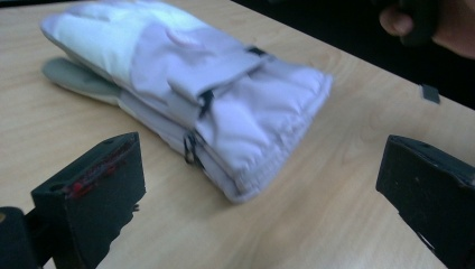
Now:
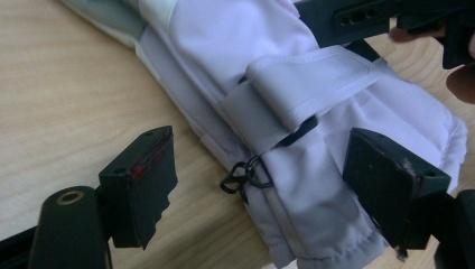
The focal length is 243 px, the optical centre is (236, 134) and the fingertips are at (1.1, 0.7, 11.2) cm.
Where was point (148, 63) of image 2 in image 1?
[129, 109]
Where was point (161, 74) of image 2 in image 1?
[136, 112]
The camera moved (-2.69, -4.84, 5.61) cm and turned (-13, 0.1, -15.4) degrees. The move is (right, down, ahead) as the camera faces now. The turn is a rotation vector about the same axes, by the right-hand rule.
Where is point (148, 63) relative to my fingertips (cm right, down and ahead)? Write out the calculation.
In image 1: (129, 109)
Lens distortion: small
Corrected for the turn = (129, 109) rotated by (13, -0.1, 15.4) degrees = (140, 21)
Disparity in y = 21 - 63 = -42 px
Pixels from centre = 21 - 134 = -113 px
Depth = (focal length · move down - pixels from centre · move ahead) / disparity = (243 · (-4.84) - (-113) · 5.61) / (-42) = (-1176.12 - (-633.93)) / (-42) = -542.19 / (-42) = 12.9 cm
Right of the camera = (x - centre x) · depth / focal length = (148 - 236) · 12.9 / 243 = -4.7 cm
Down from the camera = (y - centre y) · depth / focal length = (63 - 134) · 12.9 / 243 = -3.8 cm
Offset = (right, down, depth) - fingertips = (-4.7, -3.8, 12.9) - (1.1, 0.7, 11.2) = (-5.8, -4.5, 1.7) cm
If I closed now, would that point be between the fingertips? no
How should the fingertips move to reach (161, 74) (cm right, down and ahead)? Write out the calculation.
In image 1: (136, 112)
Lens distortion: small
Corrected for the turn = (136, 112) rotated by (13, -0.1, 15.4) degrees = (147, 27)
Disparity in y = 27 - 74 = -47 px
Pixels from centre = 27 - 134 = -107 px
Depth = (focal length · move down - pixels from centre · move ahead) / disparity = (243 · (-4.84) - (-107) · 5.61) / (-47) = (-1176.12 - (-600.27)) / (-47) = -575.85 / (-47) = 12.3 cm
Right of the camera = (x - centre x) · depth / focal length = (161 - 236) · 12.3 / 243 = -3.8 cm
Down from the camera = (y - centre y) · depth / focal length = (74 - 134) · 12.3 / 243 = -3.0 cm
Offset = (right, down, depth) - fingertips = (-3.8, -3.0, 12.3) - (1.1, 0.7, 11.2) = (-4.9, -3.7, 1.1) cm
If I closed now, would that point be between the fingertips? no
